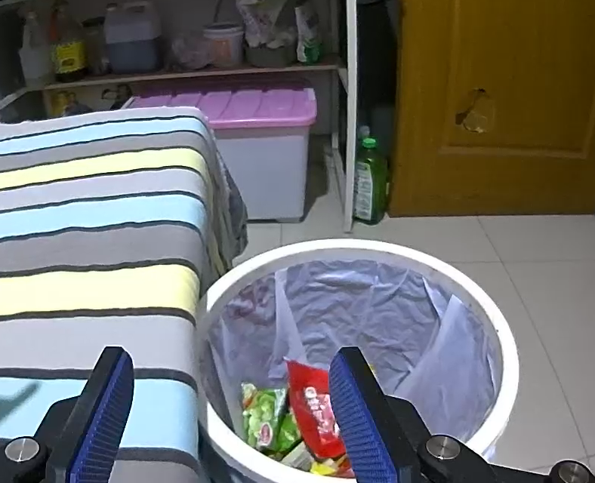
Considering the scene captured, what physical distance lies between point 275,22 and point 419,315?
1.05 meters

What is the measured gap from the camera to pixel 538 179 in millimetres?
1276

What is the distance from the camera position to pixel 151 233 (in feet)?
1.16

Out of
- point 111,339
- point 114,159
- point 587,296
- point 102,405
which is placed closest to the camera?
point 102,405

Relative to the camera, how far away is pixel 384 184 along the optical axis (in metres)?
1.27

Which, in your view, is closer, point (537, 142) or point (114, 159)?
point (114, 159)

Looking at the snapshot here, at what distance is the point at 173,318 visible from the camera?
10.96 inches

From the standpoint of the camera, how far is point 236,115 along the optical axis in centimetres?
111.3

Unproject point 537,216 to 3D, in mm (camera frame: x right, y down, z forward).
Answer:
(783, -80, 1360)

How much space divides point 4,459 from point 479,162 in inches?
52.32

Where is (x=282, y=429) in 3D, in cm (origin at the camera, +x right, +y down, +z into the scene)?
(-0.9, 16.4, 38.3)

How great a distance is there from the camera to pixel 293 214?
128.5cm

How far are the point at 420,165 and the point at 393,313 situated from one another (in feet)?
2.88

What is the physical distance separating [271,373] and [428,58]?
925 mm

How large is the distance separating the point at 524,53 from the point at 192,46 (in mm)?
927

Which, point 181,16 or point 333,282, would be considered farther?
point 181,16

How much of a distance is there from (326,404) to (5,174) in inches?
16.78

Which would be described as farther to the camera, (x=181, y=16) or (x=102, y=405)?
(x=181, y=16)

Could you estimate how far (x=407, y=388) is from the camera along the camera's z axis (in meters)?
0.42

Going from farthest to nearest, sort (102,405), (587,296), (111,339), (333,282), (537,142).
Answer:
(537,142)
(587,296)
(333,282)
(111,339)
(102,405)

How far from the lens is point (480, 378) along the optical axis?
1.087 feet

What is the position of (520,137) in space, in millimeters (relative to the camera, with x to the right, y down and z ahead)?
(645, -290, 1198)

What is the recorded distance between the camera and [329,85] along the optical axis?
1408 mm
